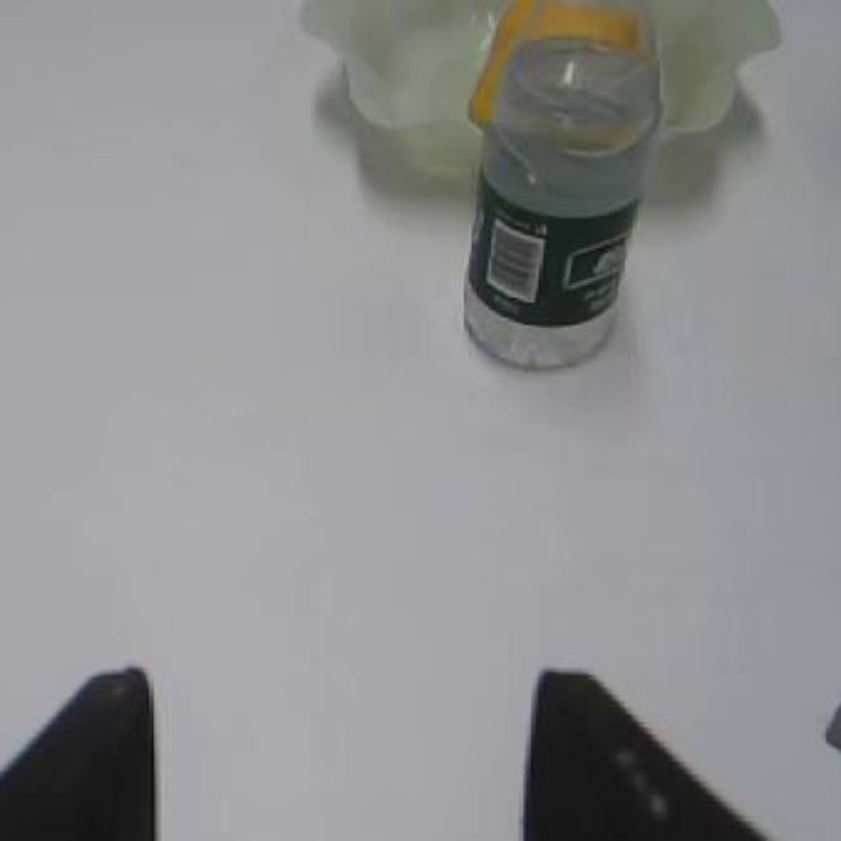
What advance is still needed to bring the fingertips level with the bottle located at column 566, row 102?
A. 17.4 centimeters
B. 9.8 centimeters
C. 30.7 centimeters
D. 54.5 centimeters
Answer:
C.
In order to align with the bottle located at column 566, row 102, should the arm translate left or right?
A. left
B. right
Answer:
B.
The bottle located at column 566, row 102 relative to the end effector axis, up/down, as seen from the wrist camera?
A. up 3.4 centimeters
B. down 3.4 centimeters
Answer:
A.
